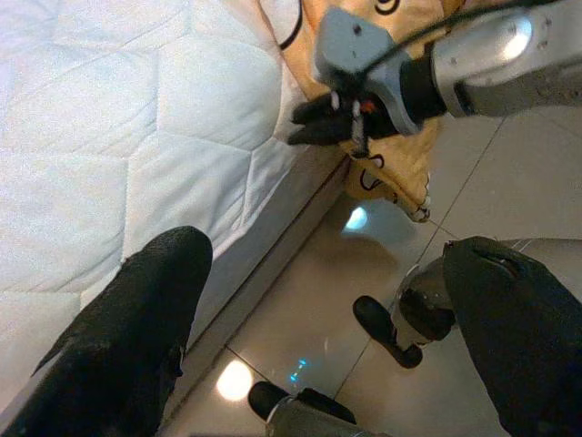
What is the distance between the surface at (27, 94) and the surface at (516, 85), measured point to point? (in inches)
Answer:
Approx. 14.8 in
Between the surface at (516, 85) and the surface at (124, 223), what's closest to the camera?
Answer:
The surface at (516, 85)
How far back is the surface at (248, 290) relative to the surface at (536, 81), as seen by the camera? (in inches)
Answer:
Approx. 15.7 in
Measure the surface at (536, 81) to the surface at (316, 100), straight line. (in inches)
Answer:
Approx. 6.8 in
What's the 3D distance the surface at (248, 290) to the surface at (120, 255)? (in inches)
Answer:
Approx. 13.4 in
